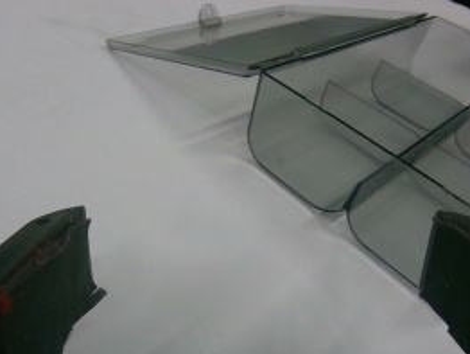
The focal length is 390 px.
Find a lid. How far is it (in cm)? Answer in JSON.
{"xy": [192, 42], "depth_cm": 26.9}
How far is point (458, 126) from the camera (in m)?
0.24
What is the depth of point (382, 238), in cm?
16.5
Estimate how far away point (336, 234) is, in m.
0.17
